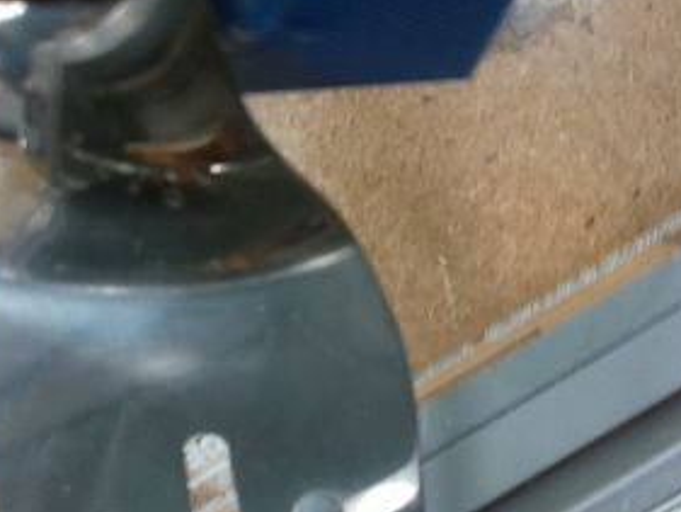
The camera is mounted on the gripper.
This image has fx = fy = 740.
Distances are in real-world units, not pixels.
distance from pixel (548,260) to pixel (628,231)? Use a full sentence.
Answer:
From pixel (548,260) to pixel (628,231) it is 1 inch.
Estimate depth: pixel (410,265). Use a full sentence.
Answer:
The distance between the lens and pixel (410,265) is 9 inches.
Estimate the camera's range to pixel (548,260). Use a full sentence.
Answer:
From where the picture was taken, pixel (548,260) is about 9 inches away.
